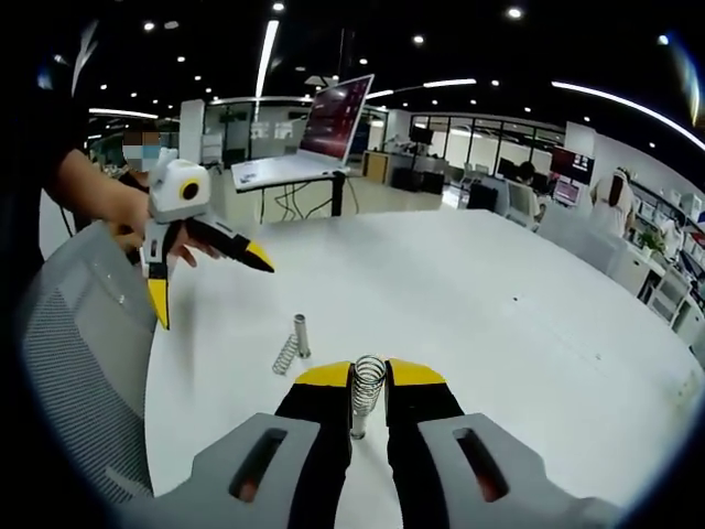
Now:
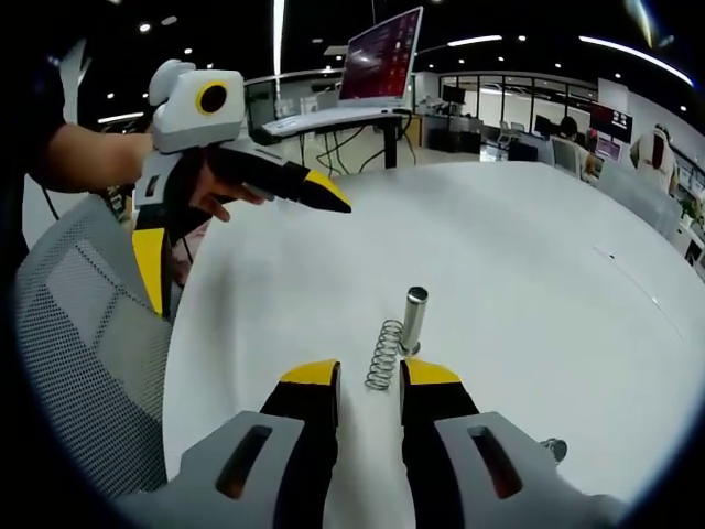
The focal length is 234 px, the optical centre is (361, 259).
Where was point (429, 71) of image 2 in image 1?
[402, 109]
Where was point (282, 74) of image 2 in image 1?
[263, 97]
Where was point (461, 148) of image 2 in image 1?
[423, 187]
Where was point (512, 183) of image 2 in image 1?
[442, 234]
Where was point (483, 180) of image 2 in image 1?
[413, 231]
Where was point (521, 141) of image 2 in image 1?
[483, 183]
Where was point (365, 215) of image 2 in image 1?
[302, 263]
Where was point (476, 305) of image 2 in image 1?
[360, 338]
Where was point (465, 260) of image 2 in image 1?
[363, 304]
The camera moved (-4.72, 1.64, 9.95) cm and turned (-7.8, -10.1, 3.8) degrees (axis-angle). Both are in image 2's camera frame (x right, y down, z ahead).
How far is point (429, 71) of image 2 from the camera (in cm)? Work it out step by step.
Match in image 1: (402, 109)
Lens distortion: too large to triangulate
Depth by eye ≈ 441.2 cm
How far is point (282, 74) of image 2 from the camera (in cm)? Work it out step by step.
Match in image 1: (263, 97)
Lens distortion: too large to triangulate
Depth by eye ≈ 404.6 cm
